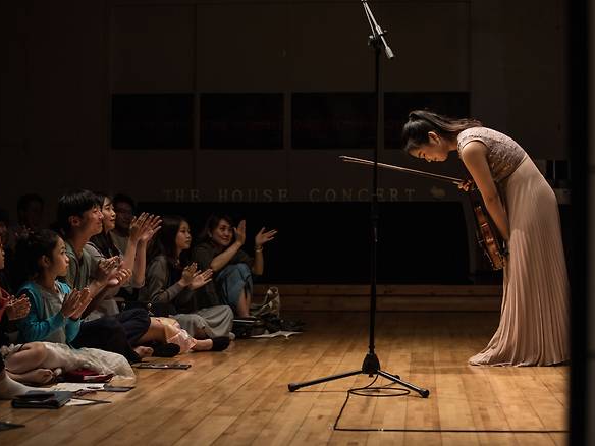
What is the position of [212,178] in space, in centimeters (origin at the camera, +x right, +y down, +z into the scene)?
(-98, -51, 1101)

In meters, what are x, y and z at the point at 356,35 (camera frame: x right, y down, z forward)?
(0.67, -2.15, 10.94)

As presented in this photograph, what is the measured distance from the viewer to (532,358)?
504cm

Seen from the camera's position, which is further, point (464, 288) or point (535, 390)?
point (464, 288)

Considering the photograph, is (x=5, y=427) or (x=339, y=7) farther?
(x=339, y=7)

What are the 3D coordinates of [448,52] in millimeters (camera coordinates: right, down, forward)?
(1716, -1936, 10825)

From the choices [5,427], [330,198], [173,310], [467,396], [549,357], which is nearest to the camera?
[5,427]

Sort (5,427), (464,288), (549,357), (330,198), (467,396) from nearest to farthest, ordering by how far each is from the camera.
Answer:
(5,427)
(467,396)
(549,357)
(464,288)
(330,198)

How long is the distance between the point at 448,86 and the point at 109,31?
395cm

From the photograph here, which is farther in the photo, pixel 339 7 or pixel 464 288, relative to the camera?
pixel 339 7

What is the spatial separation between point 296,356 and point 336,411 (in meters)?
1.85

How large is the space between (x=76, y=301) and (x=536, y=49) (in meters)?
7.74

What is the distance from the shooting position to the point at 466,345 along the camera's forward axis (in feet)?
20.2

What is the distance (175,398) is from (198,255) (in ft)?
9.31

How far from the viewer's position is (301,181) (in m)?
11.0

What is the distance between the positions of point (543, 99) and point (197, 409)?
25.7ft

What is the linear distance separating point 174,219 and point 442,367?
223cm

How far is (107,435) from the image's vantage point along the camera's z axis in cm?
328

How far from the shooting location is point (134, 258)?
218 inches

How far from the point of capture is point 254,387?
4404mm

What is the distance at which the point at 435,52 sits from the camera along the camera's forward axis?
10.8 meters

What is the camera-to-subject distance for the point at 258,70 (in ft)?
36.2

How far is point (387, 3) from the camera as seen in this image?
10.9m
